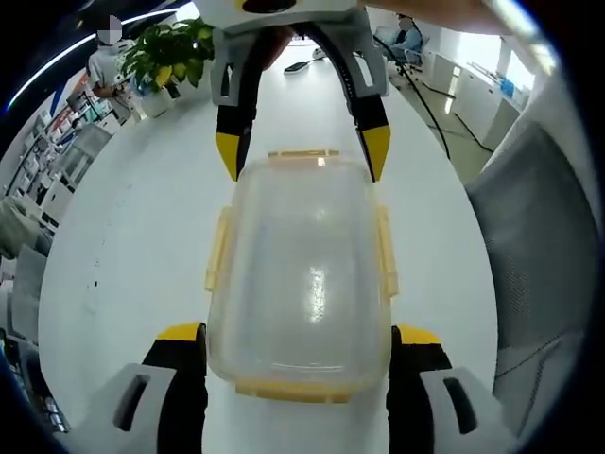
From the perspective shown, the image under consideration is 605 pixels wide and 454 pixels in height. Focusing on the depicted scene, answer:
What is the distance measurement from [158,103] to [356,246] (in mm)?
761

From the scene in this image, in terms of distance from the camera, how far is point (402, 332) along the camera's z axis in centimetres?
8.7

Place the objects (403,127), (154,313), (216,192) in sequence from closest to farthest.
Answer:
1. (154,313)
2. (216,192)
3. (403,127)

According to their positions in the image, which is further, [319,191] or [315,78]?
[315,78]

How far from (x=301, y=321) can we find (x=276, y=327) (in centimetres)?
1.7

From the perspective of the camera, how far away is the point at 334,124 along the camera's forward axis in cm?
30.0

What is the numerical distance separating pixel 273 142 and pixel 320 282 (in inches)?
9.40

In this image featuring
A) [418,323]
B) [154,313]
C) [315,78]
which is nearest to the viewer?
[418,323]

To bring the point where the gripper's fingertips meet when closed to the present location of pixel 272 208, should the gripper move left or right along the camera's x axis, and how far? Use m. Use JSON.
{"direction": "left", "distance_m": 0.021}

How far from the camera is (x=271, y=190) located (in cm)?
17.8

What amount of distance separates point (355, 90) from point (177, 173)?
0.307 meters

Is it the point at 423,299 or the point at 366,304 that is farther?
the point at 423,299

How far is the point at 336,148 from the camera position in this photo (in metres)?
0.268

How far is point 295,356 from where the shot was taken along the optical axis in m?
0.113

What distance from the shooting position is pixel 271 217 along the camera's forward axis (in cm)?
16.6

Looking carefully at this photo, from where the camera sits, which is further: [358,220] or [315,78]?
[315,78]

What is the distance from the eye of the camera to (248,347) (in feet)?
0.386

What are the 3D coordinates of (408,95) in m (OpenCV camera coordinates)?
(1.531, -1.956, 2.006)

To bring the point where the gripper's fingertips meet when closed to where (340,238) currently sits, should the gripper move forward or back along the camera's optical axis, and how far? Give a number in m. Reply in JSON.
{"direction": "forward", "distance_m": 0.028}

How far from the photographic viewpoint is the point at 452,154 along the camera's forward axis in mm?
1365

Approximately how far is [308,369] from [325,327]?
31 millimetres

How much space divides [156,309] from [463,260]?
35.9 cm

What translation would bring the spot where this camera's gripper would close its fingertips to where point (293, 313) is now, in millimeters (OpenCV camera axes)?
(-2, 4, 4)

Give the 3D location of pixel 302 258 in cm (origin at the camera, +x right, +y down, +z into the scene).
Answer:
(0.1, 1.8, 14.8)

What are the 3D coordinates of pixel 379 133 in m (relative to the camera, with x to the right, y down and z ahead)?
(0.053, -0.067, 0.115)

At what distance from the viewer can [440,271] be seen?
0.170m

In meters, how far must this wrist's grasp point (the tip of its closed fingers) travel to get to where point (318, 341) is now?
0.026
